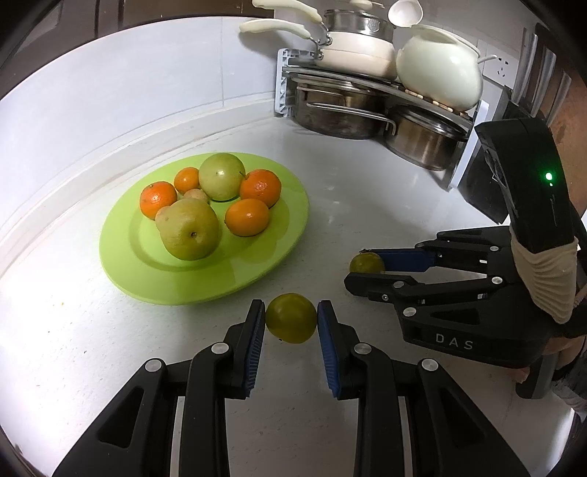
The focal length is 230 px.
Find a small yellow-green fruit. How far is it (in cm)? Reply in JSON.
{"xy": [291, 317], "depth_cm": 11.3}
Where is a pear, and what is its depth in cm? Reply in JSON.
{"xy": [189, 229], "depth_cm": 15.1}
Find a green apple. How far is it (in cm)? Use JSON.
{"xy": [221, 176], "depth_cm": 20.2}
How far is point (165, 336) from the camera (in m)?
0.14
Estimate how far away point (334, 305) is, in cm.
16.5
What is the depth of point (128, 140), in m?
0.27
